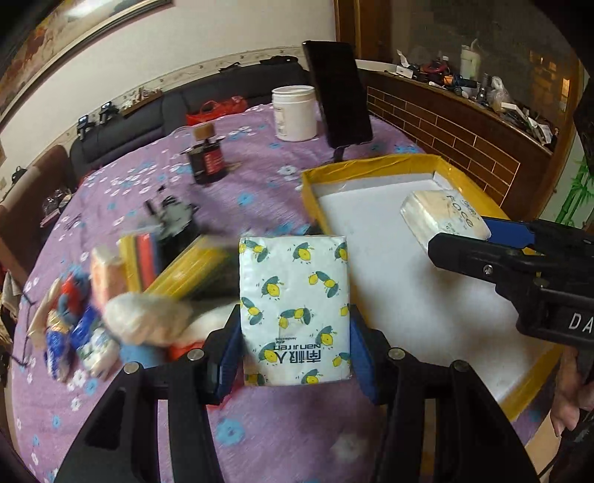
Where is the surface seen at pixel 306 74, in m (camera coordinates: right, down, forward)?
(0.071, -1.217, 1.241)

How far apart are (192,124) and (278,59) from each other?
2.685ft

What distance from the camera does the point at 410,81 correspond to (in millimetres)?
736

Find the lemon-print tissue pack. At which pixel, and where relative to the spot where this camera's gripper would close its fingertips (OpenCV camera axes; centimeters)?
(295, 310), offset (0.0, -0.8, -3.2)

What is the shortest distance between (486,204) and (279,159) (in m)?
0.33

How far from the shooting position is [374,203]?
27.9cm

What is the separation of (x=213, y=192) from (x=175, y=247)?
137 millimetres

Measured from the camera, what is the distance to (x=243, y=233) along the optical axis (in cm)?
25.9

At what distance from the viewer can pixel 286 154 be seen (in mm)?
377

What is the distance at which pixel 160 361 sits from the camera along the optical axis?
132 mm

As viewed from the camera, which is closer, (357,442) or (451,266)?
(451,266)

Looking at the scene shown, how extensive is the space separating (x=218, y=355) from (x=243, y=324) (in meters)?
0.02

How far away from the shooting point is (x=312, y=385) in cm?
15.0

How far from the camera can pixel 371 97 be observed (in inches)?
42.27

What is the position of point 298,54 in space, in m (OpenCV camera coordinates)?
(0.015, -1.466, 1.250)

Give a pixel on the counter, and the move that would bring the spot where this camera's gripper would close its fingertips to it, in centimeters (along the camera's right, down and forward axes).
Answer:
(260,178), offset (-5.4, -14.2, 20.1)

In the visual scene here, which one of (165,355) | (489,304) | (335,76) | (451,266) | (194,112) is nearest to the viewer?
(451,266)

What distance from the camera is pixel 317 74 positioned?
0.23 meters

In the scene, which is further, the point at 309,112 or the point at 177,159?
the point at 177,159
